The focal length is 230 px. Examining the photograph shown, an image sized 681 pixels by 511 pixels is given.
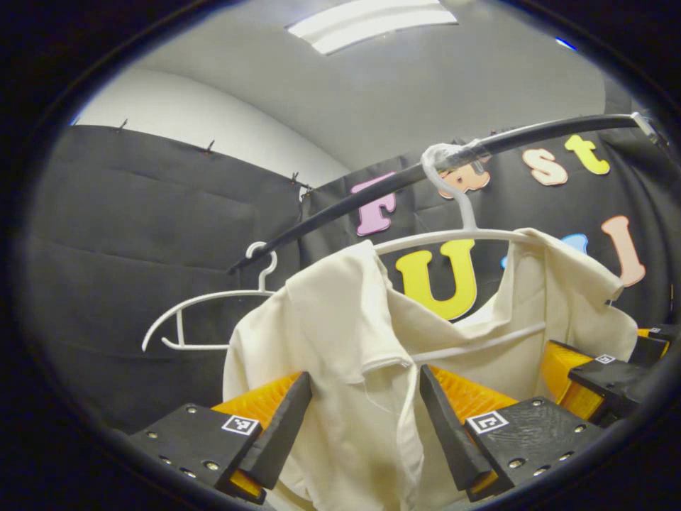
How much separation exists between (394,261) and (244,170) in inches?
40.27

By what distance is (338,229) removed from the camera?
3.787 ft

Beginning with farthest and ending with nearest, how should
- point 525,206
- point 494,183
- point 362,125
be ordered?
point 362,125 → point 494,183 → point 525,206

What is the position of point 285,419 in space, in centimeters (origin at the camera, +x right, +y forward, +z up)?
(-3.0, 8.2, -9.2)

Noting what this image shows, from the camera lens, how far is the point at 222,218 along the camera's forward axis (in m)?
0.949

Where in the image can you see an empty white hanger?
[206,312]

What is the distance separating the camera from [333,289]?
14.1 cm

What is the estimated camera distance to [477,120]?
1845 mm

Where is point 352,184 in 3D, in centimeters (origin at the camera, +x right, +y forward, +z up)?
(6.4, 122.4, 45.4)

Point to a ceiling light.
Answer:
(369, 21)

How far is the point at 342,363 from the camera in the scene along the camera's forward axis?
0.414ft

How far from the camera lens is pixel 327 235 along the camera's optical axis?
3.823 feet

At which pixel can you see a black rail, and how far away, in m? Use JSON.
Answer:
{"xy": [405, 177], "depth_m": 0.196}

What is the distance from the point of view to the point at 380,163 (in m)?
1.164

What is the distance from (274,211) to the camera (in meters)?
1.228

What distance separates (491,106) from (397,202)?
2163 mm

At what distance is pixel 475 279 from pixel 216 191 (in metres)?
1.228

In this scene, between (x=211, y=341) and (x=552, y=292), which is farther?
(x=211, y=341)

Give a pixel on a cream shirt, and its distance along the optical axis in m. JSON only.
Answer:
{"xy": [341, 341], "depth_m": 0.131}

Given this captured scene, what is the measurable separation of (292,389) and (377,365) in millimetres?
56

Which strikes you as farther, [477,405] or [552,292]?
[552,292]
